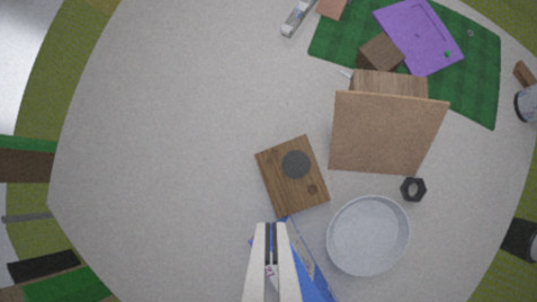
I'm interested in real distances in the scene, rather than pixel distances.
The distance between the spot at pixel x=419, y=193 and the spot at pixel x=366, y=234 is 11.0 cm.
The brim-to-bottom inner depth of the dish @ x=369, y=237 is 2.6 cm.
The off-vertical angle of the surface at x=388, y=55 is 90°.
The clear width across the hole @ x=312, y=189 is 1.6 cm.
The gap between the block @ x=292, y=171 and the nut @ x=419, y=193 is 11.7 cm.
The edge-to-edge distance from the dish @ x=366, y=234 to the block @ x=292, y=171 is 2.1 cm.
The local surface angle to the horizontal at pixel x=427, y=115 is 51°.
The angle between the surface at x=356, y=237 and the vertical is 90°.
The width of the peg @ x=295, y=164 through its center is 4.5 cm.
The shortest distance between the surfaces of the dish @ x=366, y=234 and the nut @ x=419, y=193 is 1.6 cm.
